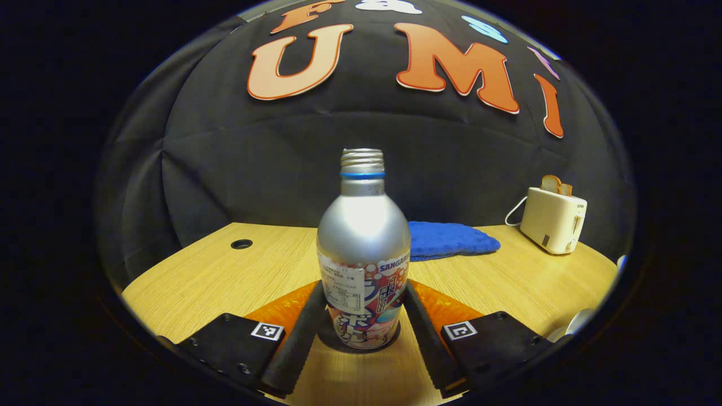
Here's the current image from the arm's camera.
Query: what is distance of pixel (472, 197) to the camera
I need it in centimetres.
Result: 43.5 centimetres.
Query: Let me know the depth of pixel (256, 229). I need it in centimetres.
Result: 43.5 centimetres.
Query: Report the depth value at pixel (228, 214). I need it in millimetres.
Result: 487 millimetres.
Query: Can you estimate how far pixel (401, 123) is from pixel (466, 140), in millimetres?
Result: 174 millimetres.
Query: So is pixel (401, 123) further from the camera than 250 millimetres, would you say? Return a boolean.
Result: True
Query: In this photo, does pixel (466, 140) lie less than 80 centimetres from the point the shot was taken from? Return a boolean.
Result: True
